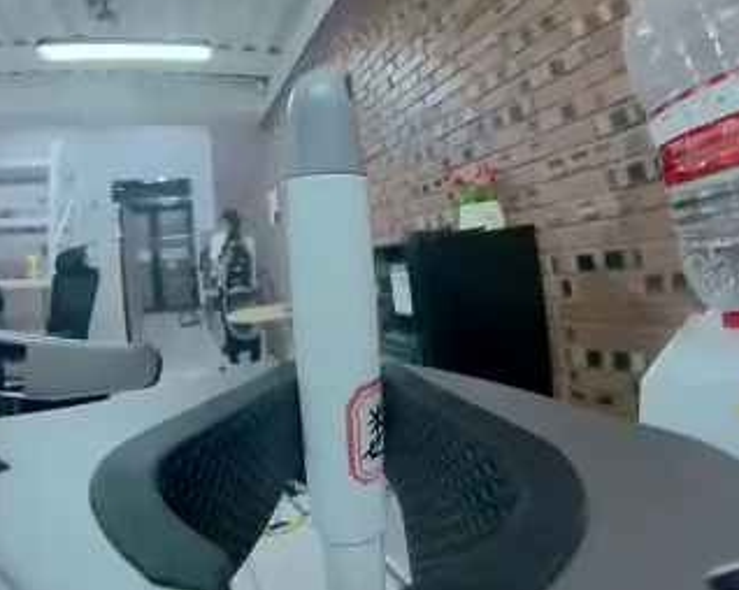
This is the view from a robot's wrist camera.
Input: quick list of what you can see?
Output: Marker-like cylinder, gripper fingers, clear bottle, black cabinet-like box, potted flowers, chair, doorway
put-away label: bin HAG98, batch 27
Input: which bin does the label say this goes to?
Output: It goes to bin HAG98.
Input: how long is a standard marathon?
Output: A marathon is about 42.2 km long.
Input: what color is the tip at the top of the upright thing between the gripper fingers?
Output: Grey
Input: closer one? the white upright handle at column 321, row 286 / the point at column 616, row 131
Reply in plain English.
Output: That's the white upright handle at column 321, row 286.
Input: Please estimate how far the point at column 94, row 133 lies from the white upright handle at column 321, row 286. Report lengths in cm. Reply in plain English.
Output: About 447.5 cm apart.
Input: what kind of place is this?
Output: It's an indoor room that looks like an office or workshop.
